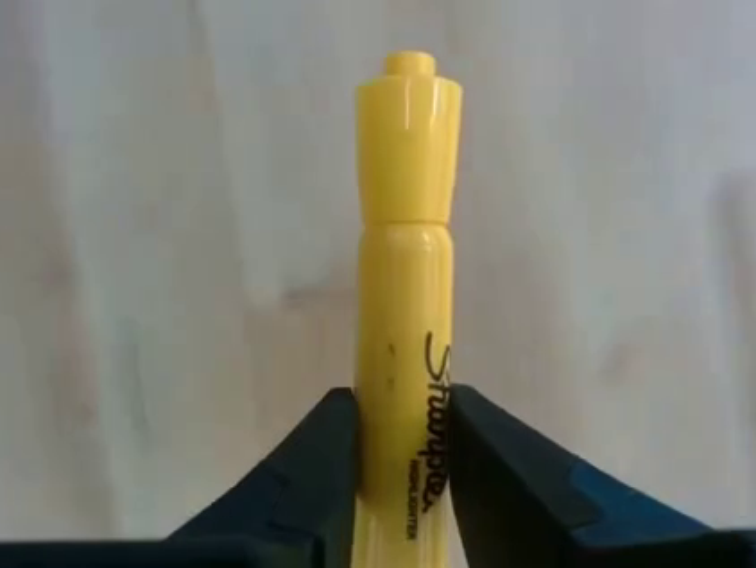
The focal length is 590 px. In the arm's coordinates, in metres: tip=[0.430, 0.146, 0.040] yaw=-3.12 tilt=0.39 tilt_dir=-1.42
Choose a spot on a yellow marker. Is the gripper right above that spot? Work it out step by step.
Yellow marker: pixel (402, 269)
Going straight down, the gripper lands at: (411, 417)
Error right in the image ~ -0.002 m
Error up in the image ~ 0.026 m
Image right, in the arm's axes = (cos(yaw), sin(yaw)) = (cos(-3.12), sin(-3.12)) = (-1.000, -0.022)
Image up, in the arm's axes = (-sin(yaw), cos(yaw)) = (0.022, -1.000)
Move = error right * image right + error up * image up = -0.002 * (-1.000, -0.022) + 0.026 * (0.022, -1.000) = (0.003, -0.026) m
Target = tip + move = (0.430, 0.146) + (0.003, -0.026) = (0.433, 0.120) m
Length of the move = sqrt(0.003**2 + (-0.026)**2) = 0.026 m
Lined up (within 0.02 m)? 0.026 >= 0.02, so no
